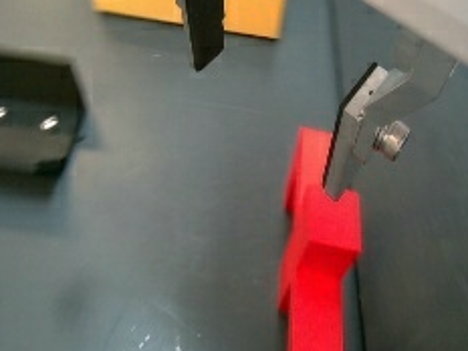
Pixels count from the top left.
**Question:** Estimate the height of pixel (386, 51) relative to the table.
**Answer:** Roughly 0.051 m.

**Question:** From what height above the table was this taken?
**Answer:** Roughly 0.256 m.

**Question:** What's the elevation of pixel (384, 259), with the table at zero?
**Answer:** Roughly 0.025 m.

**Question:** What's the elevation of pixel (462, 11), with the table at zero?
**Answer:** Roughly 0.224 m.

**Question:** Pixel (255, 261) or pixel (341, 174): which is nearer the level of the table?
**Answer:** Pixel (255, 261).

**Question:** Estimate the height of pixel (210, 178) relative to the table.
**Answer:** Roughly 0.000 m.

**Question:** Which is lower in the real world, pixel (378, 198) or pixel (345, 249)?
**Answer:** Pixel (378, 198).

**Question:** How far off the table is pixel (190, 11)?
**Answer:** Roughly 0.161 m.

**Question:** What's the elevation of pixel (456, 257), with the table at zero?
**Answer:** Roughly 0.064 m.

